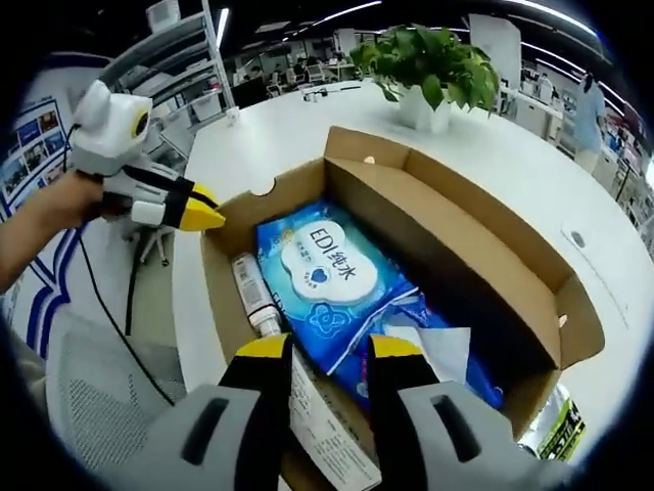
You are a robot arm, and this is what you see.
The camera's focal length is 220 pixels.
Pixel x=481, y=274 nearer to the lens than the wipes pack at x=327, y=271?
yes
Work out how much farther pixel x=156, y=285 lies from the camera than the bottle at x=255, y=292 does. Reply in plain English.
Depth-wise, pixel x=156, y=285 exceeds the bottle at x=255, y=292 by 41.8 inches.
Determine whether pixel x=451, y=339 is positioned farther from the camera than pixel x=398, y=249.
no
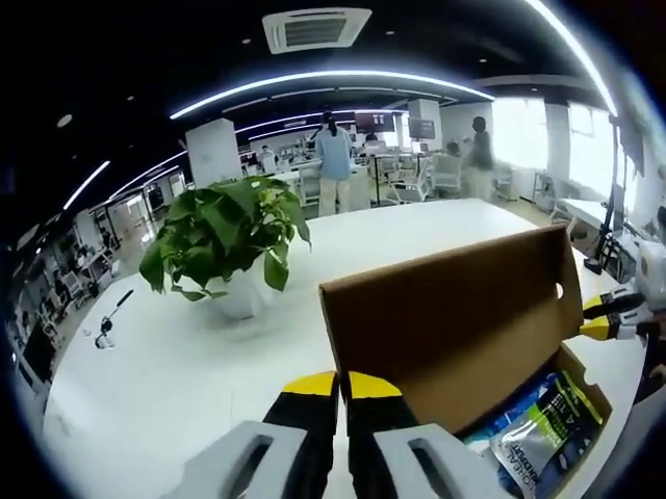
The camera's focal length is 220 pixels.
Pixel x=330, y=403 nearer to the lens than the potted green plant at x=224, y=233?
yes
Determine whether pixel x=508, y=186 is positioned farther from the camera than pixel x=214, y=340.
yes
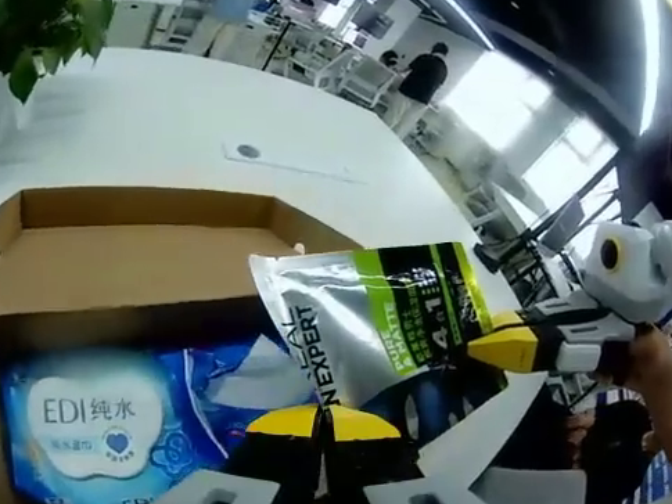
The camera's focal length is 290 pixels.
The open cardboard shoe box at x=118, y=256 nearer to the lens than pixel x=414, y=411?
no
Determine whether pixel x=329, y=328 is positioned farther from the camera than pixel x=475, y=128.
no
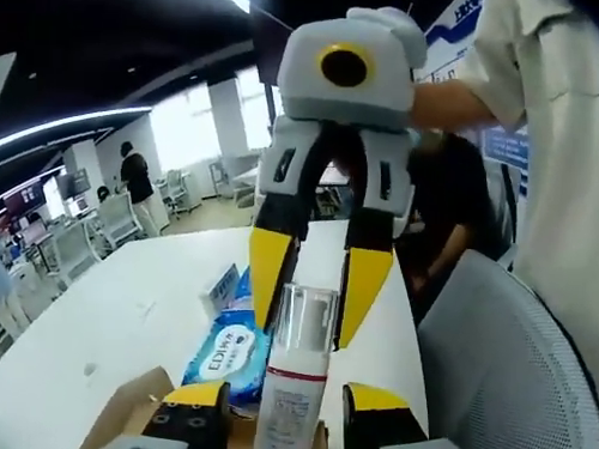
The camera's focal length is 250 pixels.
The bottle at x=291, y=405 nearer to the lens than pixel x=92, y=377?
yes
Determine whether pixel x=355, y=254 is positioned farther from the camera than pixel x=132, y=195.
no
